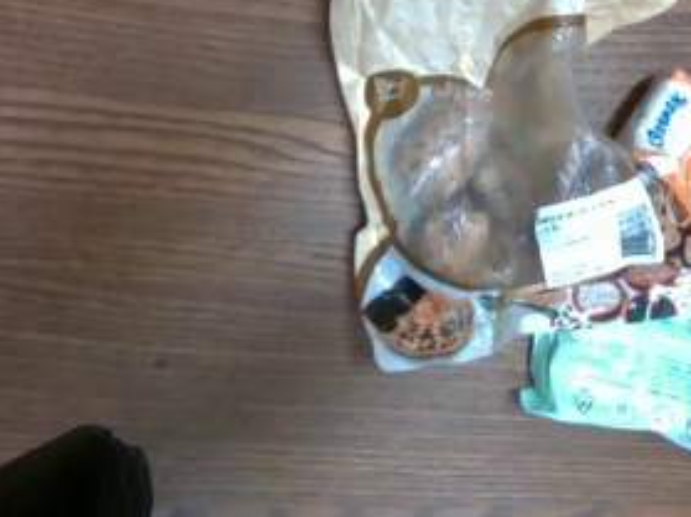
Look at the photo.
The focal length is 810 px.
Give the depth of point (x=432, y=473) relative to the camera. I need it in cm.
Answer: 35.5 cm or so.
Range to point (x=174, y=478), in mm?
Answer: I'd say 352 mm.
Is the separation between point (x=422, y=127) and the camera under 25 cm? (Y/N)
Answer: N.
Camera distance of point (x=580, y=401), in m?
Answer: Its depth is about 0.333 m.
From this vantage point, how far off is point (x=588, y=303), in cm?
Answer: Looks like 31.5 cm.
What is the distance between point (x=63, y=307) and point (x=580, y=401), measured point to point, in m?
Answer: approx 0.211 m
